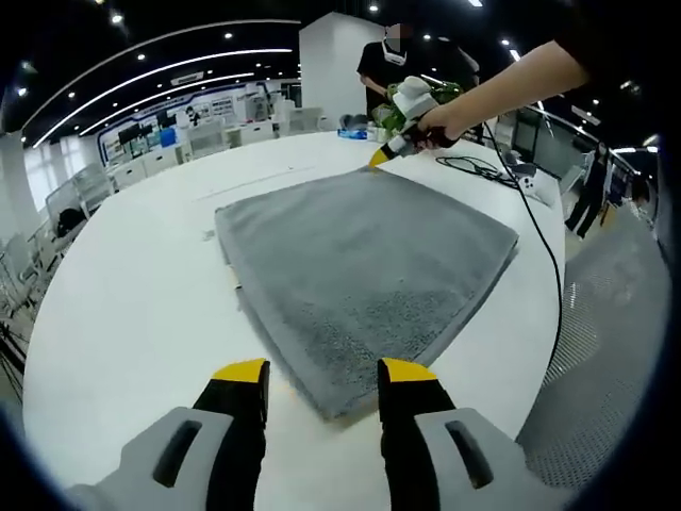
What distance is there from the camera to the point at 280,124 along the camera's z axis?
2.38 meters

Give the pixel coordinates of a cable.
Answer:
[532,213]

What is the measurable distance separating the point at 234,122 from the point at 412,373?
3.06 meters

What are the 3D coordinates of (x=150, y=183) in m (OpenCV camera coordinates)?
(-0.672, -0.270, 0.578)

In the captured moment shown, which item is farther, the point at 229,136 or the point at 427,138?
the point at 229,136

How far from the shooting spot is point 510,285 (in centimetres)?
20.5

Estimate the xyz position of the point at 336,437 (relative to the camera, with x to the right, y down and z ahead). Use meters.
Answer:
(0.001, 0.109, 0.105)

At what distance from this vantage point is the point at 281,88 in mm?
4809

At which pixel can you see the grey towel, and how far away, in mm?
(363, 273), 222 mm

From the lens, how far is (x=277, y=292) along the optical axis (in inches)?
7.90

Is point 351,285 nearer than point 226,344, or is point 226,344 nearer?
point 226,344

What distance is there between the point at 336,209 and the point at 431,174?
0.34 metres

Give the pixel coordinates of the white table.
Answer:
(128, 286)

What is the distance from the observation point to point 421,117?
320 mm

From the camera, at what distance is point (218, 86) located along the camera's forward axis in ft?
13.34

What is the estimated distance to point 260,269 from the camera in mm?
225

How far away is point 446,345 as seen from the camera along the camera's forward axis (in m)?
0.15

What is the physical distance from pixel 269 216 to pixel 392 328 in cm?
23.4

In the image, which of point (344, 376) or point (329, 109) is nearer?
point (344, 376)

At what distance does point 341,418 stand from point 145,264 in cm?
30.4
